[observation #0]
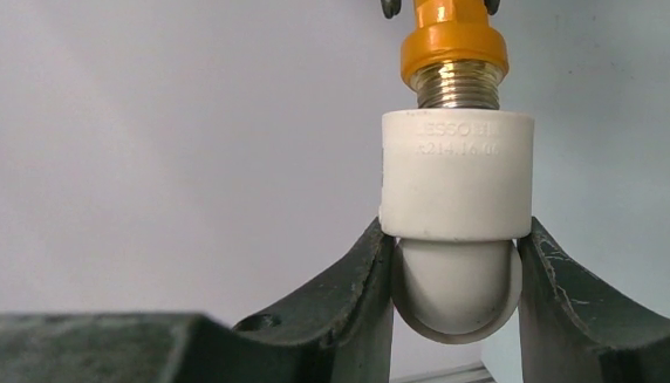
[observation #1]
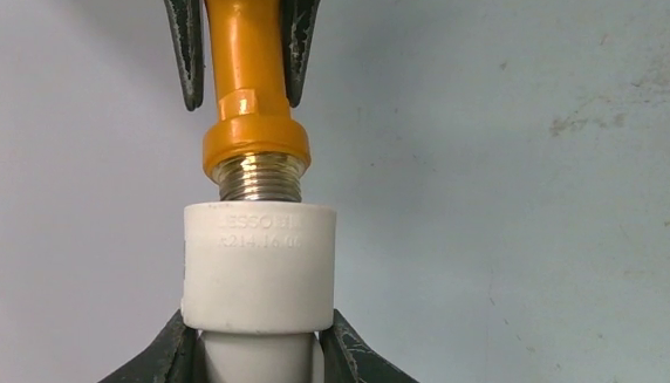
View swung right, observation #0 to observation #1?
yes

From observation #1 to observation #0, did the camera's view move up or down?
down

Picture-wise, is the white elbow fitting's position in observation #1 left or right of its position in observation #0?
left

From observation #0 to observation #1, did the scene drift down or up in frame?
down

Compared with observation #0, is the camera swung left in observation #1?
no

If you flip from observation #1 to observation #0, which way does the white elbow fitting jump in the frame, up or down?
up

